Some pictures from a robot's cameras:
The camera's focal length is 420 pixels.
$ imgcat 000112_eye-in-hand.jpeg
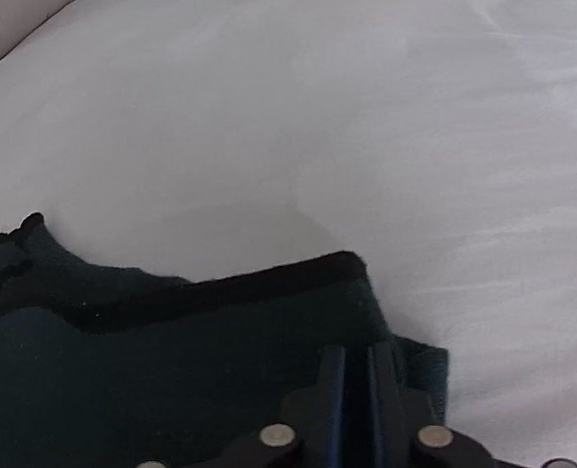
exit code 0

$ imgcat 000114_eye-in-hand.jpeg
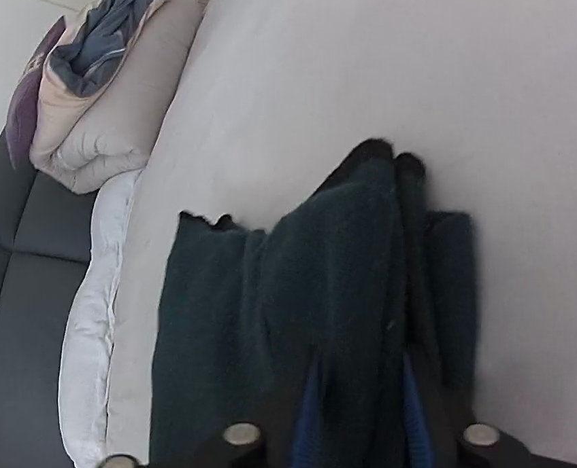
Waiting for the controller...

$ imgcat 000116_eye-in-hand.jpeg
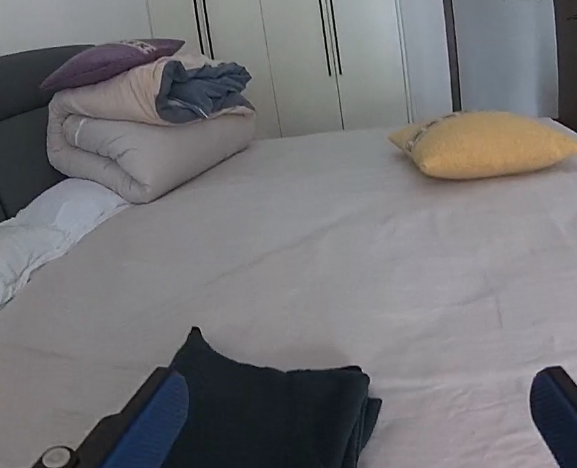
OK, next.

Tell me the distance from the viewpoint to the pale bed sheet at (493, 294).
That's 50.1 centimeters.
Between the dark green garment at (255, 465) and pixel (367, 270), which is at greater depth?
Pixel (367, 270) is further.
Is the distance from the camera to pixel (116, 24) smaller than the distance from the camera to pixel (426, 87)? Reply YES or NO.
YES.
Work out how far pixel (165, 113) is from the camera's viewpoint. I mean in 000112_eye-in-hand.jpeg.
Around 30.7 centimeters.
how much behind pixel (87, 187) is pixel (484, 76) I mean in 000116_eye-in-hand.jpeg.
Roughly 187.4 centimeters.
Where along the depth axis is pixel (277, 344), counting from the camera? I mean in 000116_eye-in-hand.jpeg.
Roughly 52.3 centimeters from the viewpoint.
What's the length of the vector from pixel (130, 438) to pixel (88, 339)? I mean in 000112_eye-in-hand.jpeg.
4.8 centimeters or so.
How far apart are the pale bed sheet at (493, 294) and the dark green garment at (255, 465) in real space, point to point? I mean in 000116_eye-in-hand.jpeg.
Roughly 37.3 centimeters in a straight line.
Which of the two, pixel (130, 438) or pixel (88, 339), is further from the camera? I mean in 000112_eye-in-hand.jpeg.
Pixel (88, 339) is farther.
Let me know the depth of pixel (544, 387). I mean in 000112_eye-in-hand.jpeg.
It's 11.6 centimeters away.
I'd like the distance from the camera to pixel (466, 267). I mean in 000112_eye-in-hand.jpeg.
Pixel (466, 267) sits about 15.6 centimeters away.
